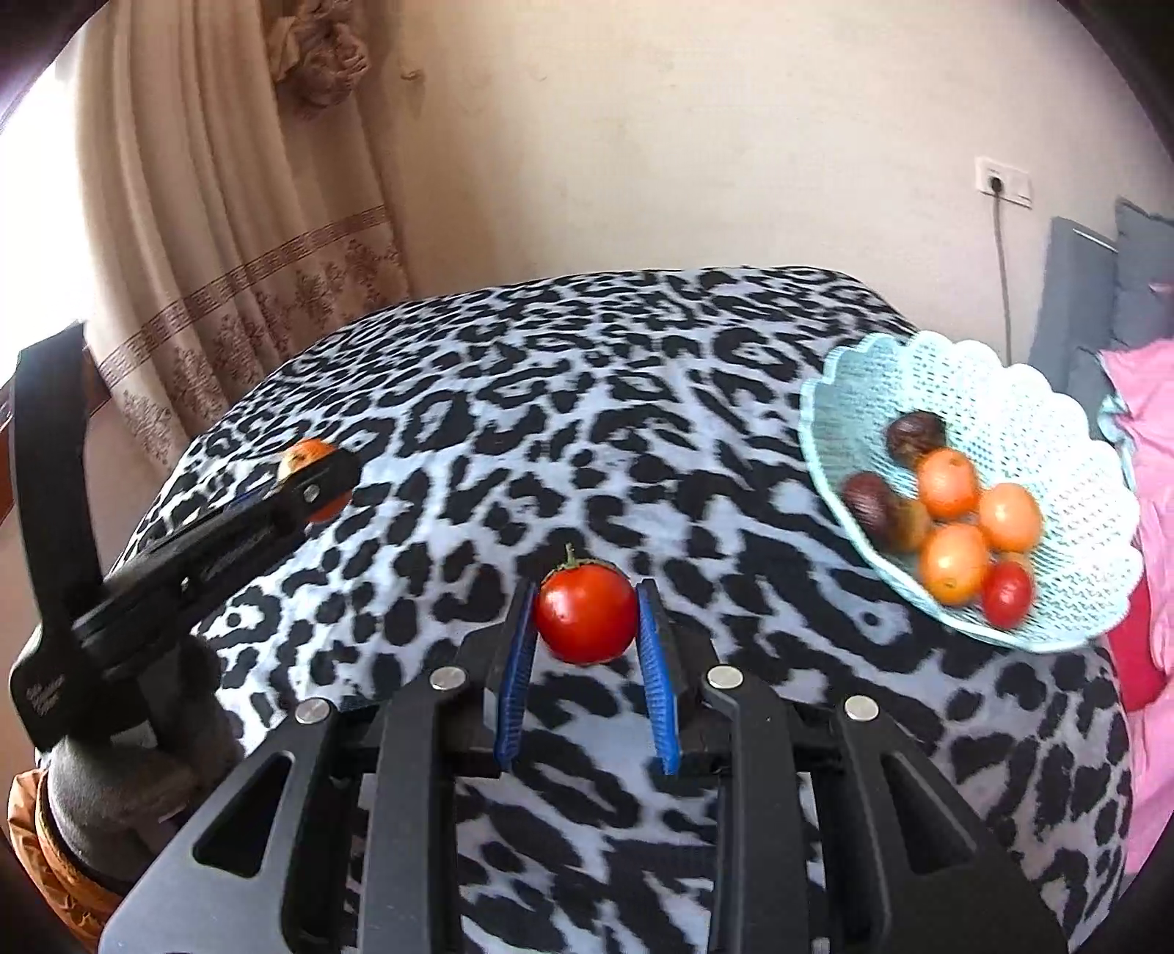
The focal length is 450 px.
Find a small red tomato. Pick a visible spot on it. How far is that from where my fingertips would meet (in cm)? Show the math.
Where the fingertips would meet: pixel (585, 605), depth ~ 12.9 cm
Small red tomato: pixel (585, 610), depth ~ 10.9 cm
Ahead = object depth - fingertip depth = 10.9 - 12.9 = -2.0 cm
Right of the fingertips ~ 0.0 cm
Down from the fingertips ~ -0.4 cm
Straight-line distance = sqrt(ahead**2 + right**2 + down**2) = sqrt((-2.0)**2 + 0.0**2 + (-0.4)**2) = 2.0 cm
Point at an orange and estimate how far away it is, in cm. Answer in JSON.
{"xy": [955, 558], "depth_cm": 14.3}
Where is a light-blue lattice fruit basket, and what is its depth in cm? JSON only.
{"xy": [960, 392], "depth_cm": 21.6}
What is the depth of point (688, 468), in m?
0.254
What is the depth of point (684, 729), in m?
0.068
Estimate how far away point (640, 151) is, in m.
0.780
